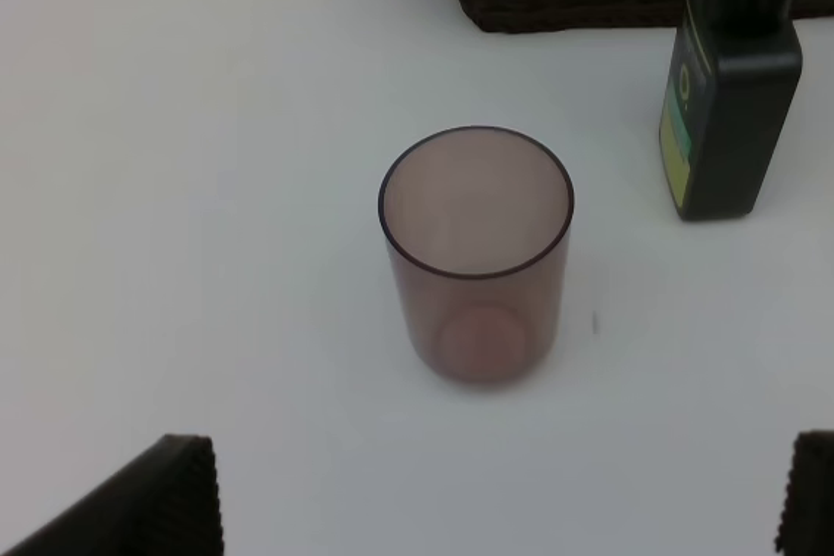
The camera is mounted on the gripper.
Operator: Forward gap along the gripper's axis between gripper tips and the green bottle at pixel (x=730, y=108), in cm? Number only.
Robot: 26.4
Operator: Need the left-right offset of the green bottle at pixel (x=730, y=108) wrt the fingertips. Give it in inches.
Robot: 4.1 to the right
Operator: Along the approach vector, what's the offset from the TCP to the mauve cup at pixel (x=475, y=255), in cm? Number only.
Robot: 24.1
